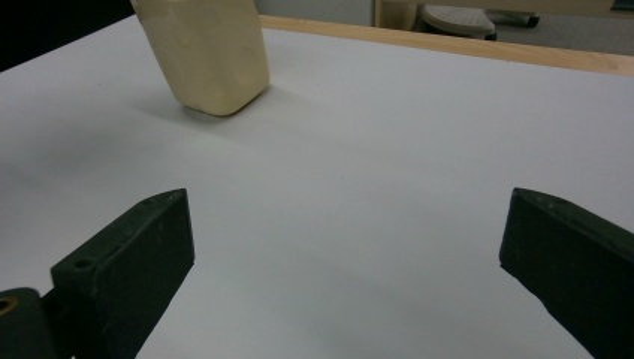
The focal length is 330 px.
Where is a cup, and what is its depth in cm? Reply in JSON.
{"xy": [211, 51], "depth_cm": 26.3}
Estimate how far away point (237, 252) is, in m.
0.203
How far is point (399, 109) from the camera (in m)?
0.296
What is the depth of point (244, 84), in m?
0.301
